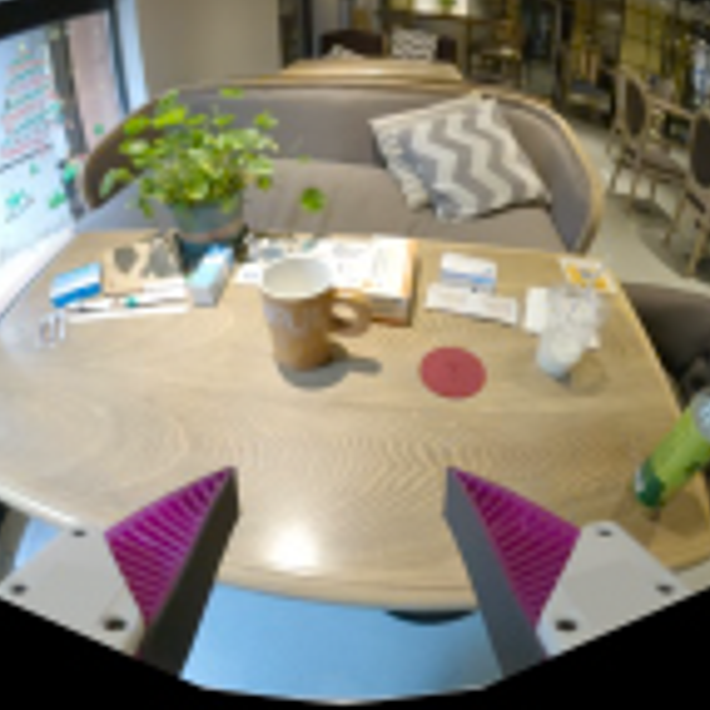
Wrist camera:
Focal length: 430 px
> Point to a desk.
(260, 454)
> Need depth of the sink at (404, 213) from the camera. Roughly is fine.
I don't see a sink.
